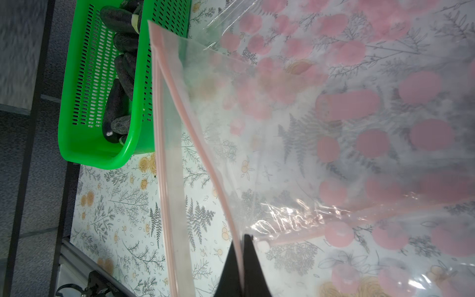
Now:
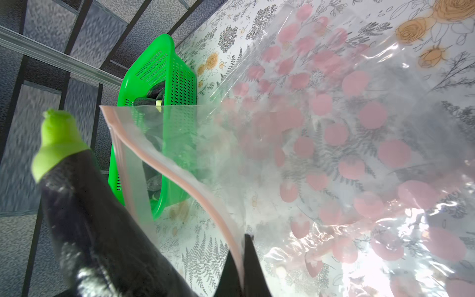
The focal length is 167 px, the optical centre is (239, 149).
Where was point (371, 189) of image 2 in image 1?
[389, 176]
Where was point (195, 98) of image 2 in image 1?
[186, 26]
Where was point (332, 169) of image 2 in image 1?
[348, 145]
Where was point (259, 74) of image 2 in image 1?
[279, 6]
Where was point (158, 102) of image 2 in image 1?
[134, 16]
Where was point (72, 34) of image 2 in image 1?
out of view
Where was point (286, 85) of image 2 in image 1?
[312, 29]
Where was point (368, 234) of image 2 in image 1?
[372, 224]
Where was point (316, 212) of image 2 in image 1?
[317, 190]
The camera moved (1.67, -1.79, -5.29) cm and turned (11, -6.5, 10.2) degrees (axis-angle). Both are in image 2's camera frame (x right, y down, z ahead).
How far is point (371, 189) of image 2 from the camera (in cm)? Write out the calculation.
Same point in image 1: (389, 176)
Lens distortion: small
With the camera's turn undone = (389, 176) rotated by (-11, 6.5, -10.2) degrees = (440, 182)
Parallax in x = 440 − 371 = 69 px
Pixels from centre = 440 − 239 = 201 px
Depth = (focal length × move right − pixels from centre × move ahead) ÷ parallax = (167 × 1.67 − 201 × (-5.29)) ÷ 69 = (278.89 − (-1063.29)) ÷ 69 = 1342.18 ÷ 69 = 19.5 cm
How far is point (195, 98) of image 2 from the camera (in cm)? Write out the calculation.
Same point in image 1: (186, 26)
Lens distortion: small, but non-square pixels can throw off triangulation
Depth by eye ≈ 41.1 cm
